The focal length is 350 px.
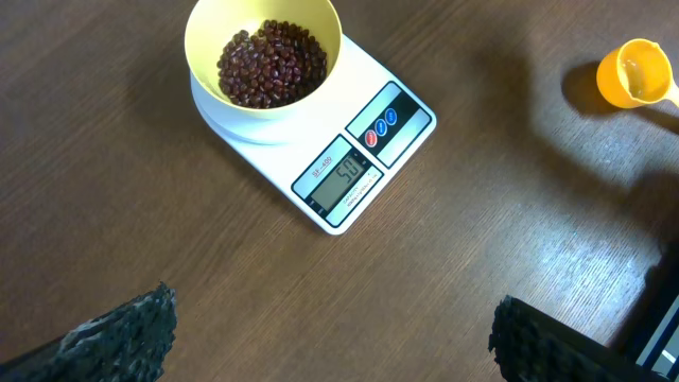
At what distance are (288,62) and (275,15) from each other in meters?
0.050

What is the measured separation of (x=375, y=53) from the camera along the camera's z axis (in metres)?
0.357

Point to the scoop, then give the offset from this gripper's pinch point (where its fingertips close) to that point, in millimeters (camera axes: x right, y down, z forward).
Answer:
(637,73), offset (301, -153, 249)

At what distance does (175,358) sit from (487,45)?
428 millimetres

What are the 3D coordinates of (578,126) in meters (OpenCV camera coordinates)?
(0.246, -0.067, 0.352)

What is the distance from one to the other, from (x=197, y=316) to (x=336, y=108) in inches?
8.73

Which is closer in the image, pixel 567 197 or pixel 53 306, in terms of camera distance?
pixel 53 306

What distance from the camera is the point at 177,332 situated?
295 mm

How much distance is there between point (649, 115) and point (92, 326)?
48.7 cm

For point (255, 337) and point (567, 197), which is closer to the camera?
point (255, 337)

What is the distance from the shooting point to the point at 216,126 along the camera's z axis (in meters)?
0.309

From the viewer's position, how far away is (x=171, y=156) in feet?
1.069

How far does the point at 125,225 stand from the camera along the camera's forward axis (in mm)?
311

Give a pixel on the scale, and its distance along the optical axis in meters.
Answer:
(408, 126), 0.325 meters

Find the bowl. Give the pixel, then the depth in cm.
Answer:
(204,48), 27.8 cm

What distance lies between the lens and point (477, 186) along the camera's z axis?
33.4 cm

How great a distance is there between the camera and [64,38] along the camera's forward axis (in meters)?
0.345

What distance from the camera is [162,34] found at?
0.351 metres

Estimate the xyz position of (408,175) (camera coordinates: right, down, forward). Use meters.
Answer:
(0.066, -0.016, 0.333)

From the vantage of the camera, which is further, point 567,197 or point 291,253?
point 567,197
